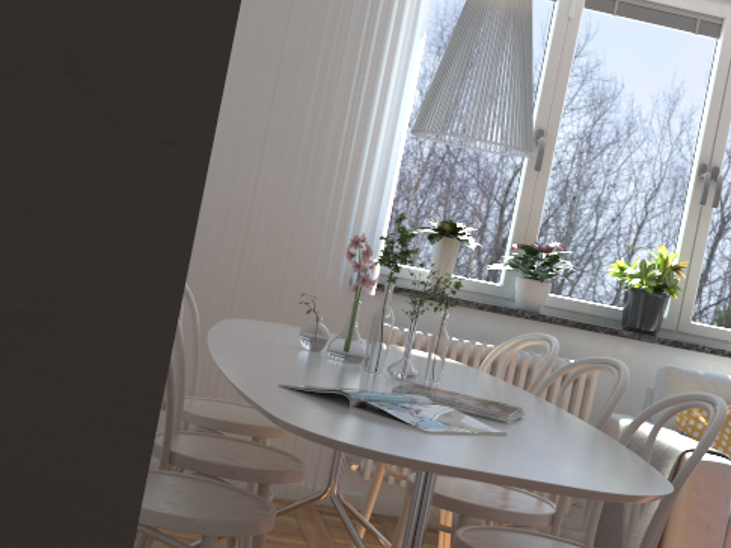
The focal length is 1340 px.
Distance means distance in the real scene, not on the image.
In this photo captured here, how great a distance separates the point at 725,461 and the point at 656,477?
2.15 meters

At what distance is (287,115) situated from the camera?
5.32 metres

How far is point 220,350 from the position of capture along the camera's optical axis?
3.26 meters

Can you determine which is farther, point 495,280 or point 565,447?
point 495,280

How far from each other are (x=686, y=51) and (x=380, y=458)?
413 centimetres

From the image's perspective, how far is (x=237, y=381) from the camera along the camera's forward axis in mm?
2729

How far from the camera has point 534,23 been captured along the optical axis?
18.9ft

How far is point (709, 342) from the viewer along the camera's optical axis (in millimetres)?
5945

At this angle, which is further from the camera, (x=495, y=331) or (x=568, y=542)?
(x=495, y=331)

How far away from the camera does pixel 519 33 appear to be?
3035 millimetres

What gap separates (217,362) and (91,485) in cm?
233

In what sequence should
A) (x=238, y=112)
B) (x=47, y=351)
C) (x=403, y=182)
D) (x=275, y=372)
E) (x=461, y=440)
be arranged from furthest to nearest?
1. (x=403, y=182)
2. (x=238, y=112)
3. (x=275, y=372)
4. (x=461, y=440)
5. (x=47, y=351)

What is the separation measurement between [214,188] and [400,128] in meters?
0.78

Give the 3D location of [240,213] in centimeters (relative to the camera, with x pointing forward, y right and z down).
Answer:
(533, -50, -24)

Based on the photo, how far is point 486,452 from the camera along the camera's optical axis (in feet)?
7.98

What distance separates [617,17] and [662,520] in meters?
3.51

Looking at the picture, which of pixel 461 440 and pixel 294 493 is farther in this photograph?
pixel 294 493

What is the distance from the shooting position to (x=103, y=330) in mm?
676

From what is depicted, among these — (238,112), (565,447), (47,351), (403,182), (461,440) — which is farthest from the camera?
(403,182)

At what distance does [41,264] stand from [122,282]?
4cm

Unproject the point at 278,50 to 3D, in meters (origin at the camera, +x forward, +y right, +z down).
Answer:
(5.28, -0.35, -0.89)

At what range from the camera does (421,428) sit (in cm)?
254

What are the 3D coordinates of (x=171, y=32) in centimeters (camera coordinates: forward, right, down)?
(67, -10, -12)
